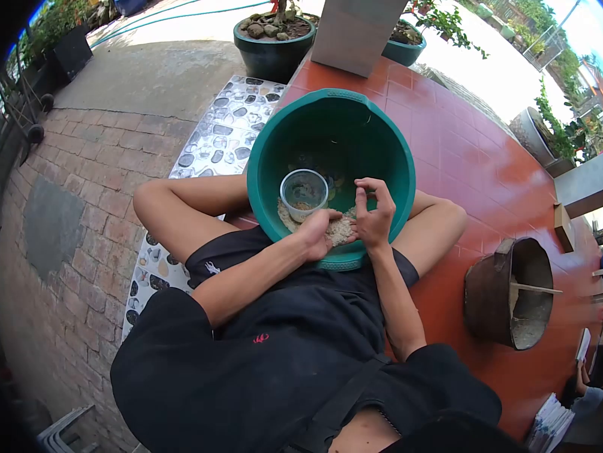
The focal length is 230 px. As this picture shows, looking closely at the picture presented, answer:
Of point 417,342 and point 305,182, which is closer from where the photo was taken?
point 417,342

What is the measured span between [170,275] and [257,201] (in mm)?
480

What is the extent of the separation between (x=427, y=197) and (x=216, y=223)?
0.532 meters

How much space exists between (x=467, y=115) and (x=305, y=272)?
3.555 feet

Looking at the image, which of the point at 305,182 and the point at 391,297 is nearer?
the point at 391,297

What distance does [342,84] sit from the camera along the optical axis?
782 millimetres

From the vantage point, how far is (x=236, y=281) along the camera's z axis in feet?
1.211

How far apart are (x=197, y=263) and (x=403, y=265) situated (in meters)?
0.443

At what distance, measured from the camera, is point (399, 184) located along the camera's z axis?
0.469m

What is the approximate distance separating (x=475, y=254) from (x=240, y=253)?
738mm

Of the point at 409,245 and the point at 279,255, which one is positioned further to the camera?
the point at 409,245

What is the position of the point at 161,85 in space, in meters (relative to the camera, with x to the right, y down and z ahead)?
(-0.780, -0.747, 0.910)

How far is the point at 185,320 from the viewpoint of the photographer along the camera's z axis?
0.227 meters

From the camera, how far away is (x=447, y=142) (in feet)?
2.464

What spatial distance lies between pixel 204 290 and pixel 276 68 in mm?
934

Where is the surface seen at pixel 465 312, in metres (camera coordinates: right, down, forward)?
(0.509, 0.276, 0.558)

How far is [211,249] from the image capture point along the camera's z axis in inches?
17.70

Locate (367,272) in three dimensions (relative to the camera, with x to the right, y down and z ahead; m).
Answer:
(0.136, 0.097, 0.464)

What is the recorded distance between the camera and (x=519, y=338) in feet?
1.422

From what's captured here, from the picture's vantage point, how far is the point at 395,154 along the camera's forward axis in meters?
0.463

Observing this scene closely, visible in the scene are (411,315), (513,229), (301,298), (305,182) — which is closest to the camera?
(301,298)

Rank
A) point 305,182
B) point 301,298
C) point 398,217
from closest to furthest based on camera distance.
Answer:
point 301,298
point 398,217
point 305,182

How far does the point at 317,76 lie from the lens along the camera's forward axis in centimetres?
78.1
